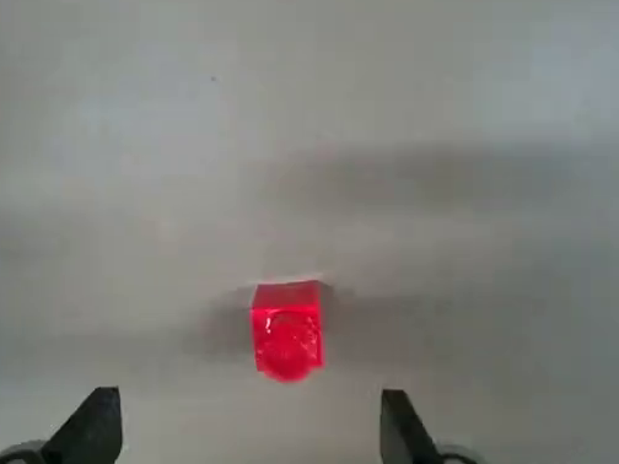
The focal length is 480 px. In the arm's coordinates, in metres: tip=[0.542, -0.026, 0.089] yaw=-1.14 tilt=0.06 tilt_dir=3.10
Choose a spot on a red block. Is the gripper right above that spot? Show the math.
Red block: pixel (286, 330)
Where the gripper would land: (265, 335)
Gap right in the image ~ 0.010 m
Gap up in the image ~ 0.002 m
Image right, in the arm's axes = (cos(yaw), sin(yaw)) = (cos(-1.14), sin(-1.14)) = (0.418, -0.909)
Image up, in the arm's axes = (-sin(yaw), cos(yaw)) = (0.909, 0.418)
Move = gap right * image right + gap up * image up = 0.010 * (0.418, -0.909) + 0.002 * (0.909, 0.418) = (0.006, -0.008) m
Goal = tip + move = (0.542, -0.026) + (0.006, -0.008) = (0.548, -0.034) m
Length of the move = sqrt(0.006**2 + (-0.008)**2) = 0.010 m
Lined up (within 0.02 m)? 0.010 < 0.02, so yes
